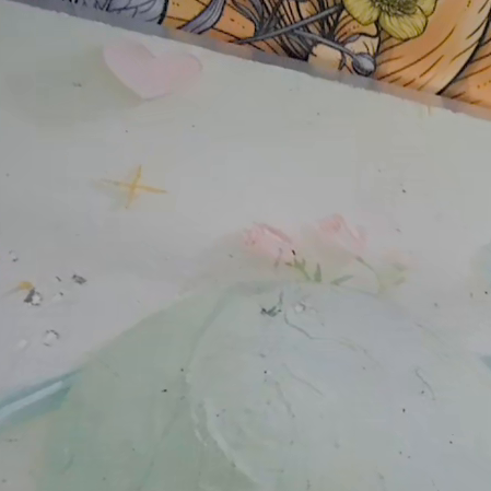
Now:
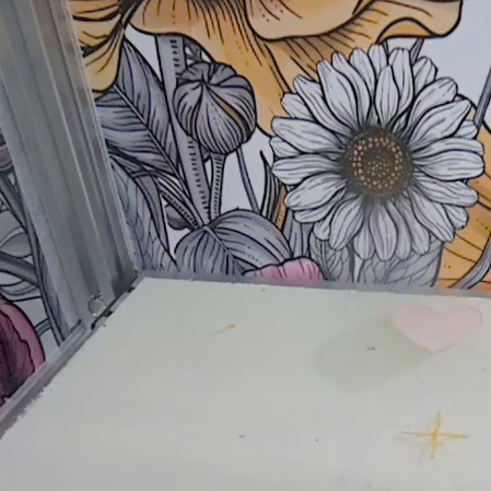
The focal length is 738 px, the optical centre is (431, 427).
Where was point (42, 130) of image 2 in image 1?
out of view
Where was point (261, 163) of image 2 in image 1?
out of view
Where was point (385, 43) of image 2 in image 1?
out of view
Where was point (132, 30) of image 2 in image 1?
out of view
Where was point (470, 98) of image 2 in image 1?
out of view
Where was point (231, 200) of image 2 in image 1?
out of view
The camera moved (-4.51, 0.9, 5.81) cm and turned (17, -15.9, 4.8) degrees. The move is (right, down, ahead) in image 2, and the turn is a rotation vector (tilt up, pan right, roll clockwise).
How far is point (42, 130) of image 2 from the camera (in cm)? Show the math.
In image 1: out of view, so can't triangulate
Depth by eye ≈ 44.0 cm
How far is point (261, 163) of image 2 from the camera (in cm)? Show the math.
In image 1: out of view, so can't triangulate
Depth by eye ≈ 46.3 cm
